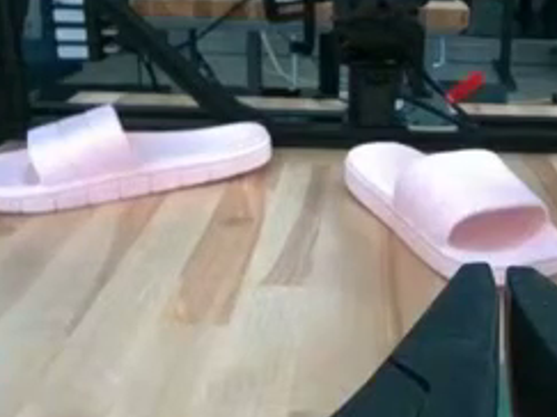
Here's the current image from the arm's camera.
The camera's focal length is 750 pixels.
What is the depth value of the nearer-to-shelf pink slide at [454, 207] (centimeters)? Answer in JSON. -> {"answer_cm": 49.8}
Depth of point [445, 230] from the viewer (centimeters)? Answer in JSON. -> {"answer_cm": 49.2}
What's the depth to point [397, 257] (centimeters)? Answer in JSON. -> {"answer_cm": 53.5}
